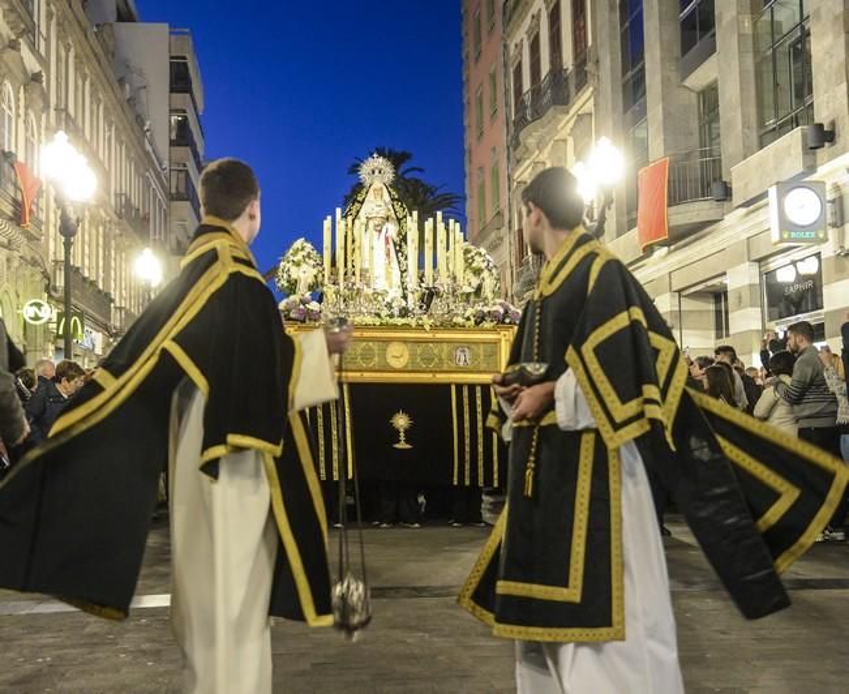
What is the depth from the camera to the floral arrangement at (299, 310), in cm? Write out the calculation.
Opposite edges: (279, 307), (320, 307)
Actual size across the line of sight ≈ 36.6 cm
Size in pixels = 320 - 279 = 41 px
Focal length ≈ 1110 px
Distance = focal length · actual size / size in pixels = 1110 · 36.6 / 41 = 990.9 cm
